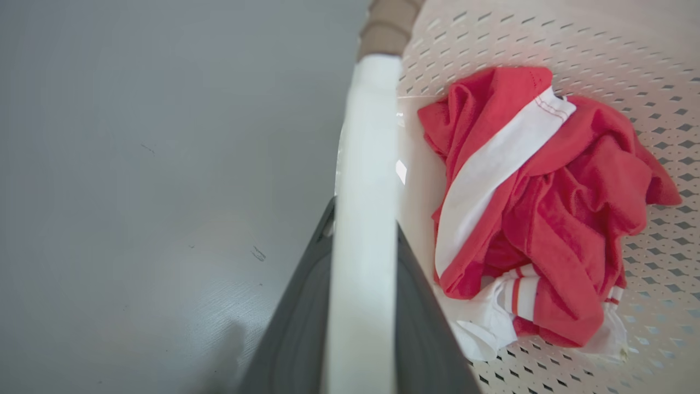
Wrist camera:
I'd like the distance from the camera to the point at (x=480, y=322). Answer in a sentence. From the viewpoint of this photo, the point at (x=480, y=322) is 0.171 m away.
